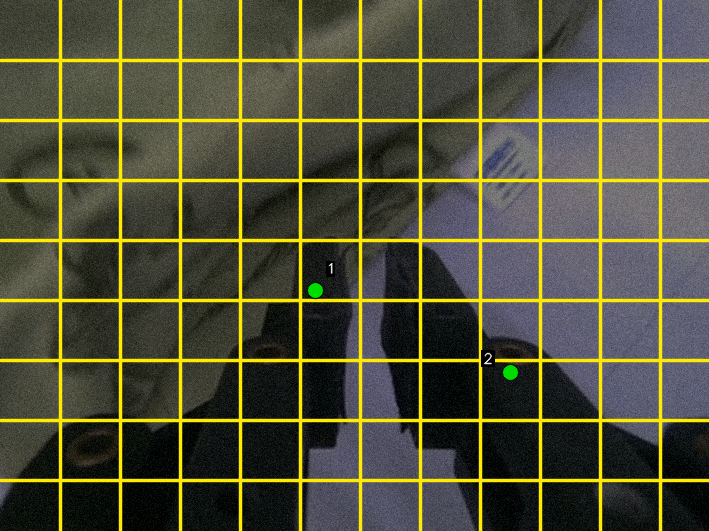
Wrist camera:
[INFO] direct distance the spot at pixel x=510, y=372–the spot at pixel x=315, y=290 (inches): 1.3
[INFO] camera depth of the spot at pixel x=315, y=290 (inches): 3.3
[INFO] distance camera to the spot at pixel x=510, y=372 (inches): 2.7
